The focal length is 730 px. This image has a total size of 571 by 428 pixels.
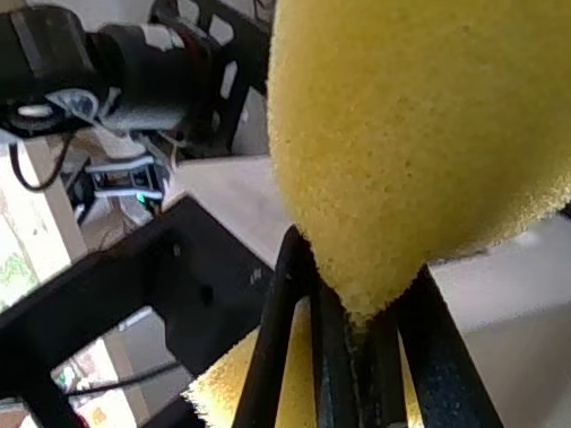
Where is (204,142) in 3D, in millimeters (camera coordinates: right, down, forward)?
(-71, -62, 645)

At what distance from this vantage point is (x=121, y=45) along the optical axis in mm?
575

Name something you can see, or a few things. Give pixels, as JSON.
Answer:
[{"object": "sponge", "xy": [456, 64]}]

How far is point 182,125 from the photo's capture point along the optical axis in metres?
0.632

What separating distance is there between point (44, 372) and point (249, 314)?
0.301 ft

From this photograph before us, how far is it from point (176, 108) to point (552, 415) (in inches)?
14.67

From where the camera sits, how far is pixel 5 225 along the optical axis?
1656 millimetres

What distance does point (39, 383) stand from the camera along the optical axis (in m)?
0.287

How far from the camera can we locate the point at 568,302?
0.346 metres

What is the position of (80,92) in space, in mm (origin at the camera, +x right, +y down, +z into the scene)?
(-148, -88, 533)

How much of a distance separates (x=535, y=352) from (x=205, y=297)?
0.176 meters

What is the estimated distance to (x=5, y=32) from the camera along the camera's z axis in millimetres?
518

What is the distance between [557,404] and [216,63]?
38.4 cm

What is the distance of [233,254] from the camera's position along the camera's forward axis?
0.923ft

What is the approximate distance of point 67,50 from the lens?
20.78 inches
